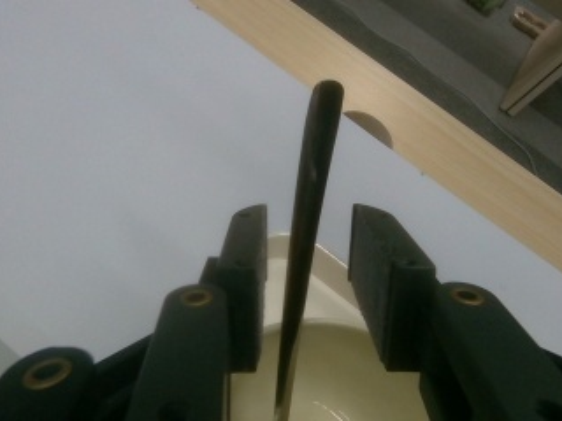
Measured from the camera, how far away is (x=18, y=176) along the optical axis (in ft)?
0.629

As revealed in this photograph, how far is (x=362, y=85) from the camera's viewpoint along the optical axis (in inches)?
12.53

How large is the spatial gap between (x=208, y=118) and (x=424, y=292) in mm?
194

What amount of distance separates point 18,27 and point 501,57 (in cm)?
180.4

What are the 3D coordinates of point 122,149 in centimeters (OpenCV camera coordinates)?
(-9.0, -3.4, 21.3)

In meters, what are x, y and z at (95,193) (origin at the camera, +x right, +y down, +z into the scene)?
(-0.097, -0.009, 0.198)

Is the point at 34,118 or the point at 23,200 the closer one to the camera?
the point at 23,200

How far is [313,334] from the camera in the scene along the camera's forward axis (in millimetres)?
133

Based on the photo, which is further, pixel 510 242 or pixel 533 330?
pixel 510 242

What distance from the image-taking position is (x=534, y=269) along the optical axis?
252 mm

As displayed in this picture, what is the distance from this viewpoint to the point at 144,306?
7.12 inches

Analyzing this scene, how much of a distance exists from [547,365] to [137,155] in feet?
0.676

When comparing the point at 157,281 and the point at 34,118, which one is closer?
the point at 157,281

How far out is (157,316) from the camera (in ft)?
0.591

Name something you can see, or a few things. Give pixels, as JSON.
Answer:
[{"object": "dark slim utensil handle", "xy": [322, 132]}, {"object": "bowl", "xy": [334, 376]}]

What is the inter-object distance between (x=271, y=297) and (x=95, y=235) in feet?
0.308

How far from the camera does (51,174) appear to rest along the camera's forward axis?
0.197 m

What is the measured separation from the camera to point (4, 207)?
184 millimetres
